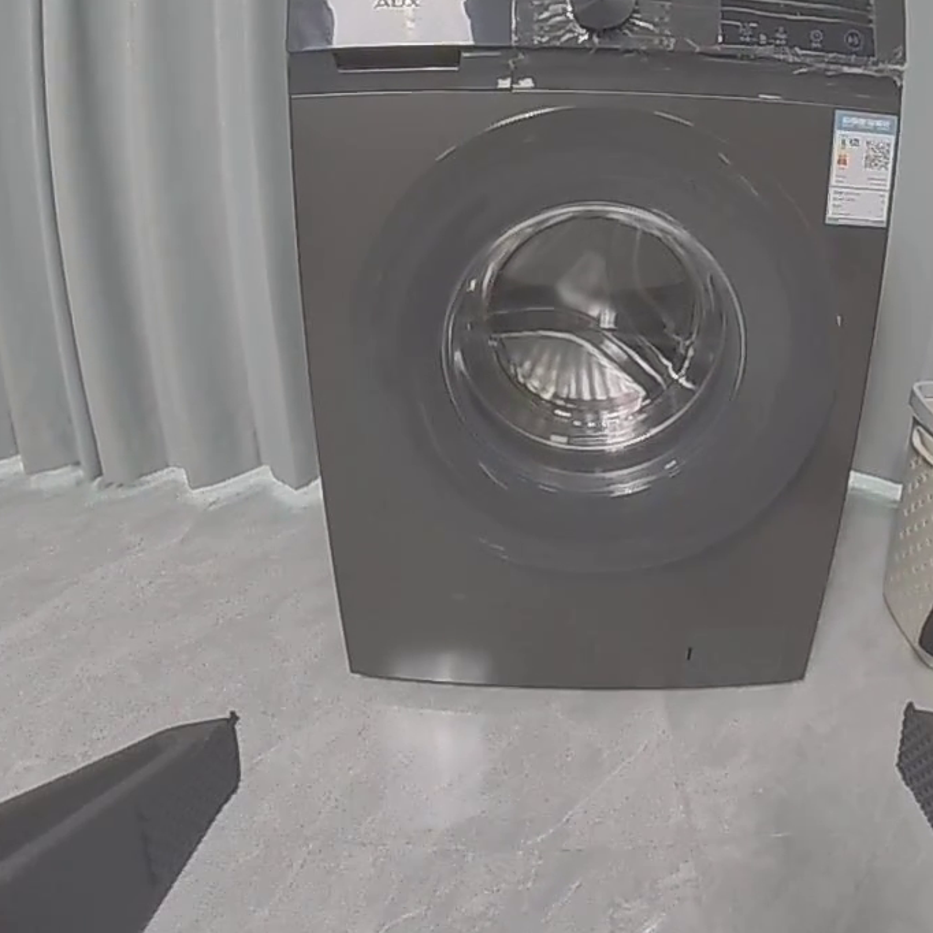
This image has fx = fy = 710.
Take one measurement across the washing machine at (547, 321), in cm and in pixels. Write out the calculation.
Physical size ≈ 58.2 cm
Opposite edges: (304, 321), (874, 321)
Apparent size = 874 - 304 = 570 px
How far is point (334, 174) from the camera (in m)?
0.651
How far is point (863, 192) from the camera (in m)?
0.646
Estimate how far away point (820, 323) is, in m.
0.654
